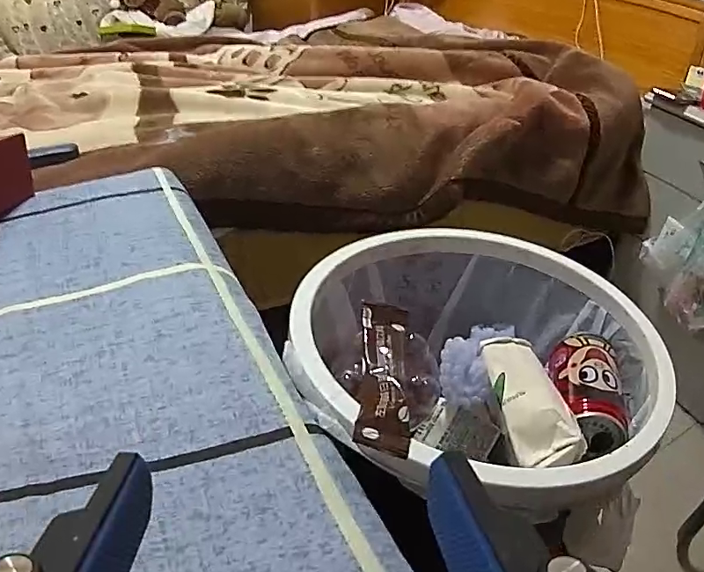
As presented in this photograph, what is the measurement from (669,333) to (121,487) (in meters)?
1.14

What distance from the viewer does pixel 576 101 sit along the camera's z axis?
3.060 feet

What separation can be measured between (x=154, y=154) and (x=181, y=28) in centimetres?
184.1

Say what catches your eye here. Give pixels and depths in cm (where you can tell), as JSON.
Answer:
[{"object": "bed", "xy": [296, 129], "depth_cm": 75.3}, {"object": "cream paper cup", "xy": [524, 402], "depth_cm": 27.1}, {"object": "white trash bin", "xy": [492, 475]}, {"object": "red cartoon can", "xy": [586, 376], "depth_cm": 30.3}, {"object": "brown wrapper", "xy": [384, 376], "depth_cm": 25.5}]

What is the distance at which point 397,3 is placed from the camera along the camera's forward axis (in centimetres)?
202.2

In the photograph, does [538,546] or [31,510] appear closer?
[538,546]

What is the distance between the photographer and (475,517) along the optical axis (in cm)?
9.1

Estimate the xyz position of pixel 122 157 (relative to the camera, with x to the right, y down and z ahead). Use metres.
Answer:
(-0.307, -0.180, 0.677)

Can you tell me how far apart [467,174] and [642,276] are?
49.0 cm

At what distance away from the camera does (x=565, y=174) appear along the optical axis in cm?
92.2

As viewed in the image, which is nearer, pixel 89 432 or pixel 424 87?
pixel 89 432

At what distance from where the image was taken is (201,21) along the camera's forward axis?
2237 millimetres

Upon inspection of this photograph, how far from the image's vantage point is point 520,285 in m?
0.41

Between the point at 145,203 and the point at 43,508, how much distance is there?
11.93 inches

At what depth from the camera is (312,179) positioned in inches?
28.84

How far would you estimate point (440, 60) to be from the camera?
1140 mm

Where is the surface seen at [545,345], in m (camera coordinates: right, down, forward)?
(0.151, 0.044, 0.401)

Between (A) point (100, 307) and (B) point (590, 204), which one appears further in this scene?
(B) point (590, 204)
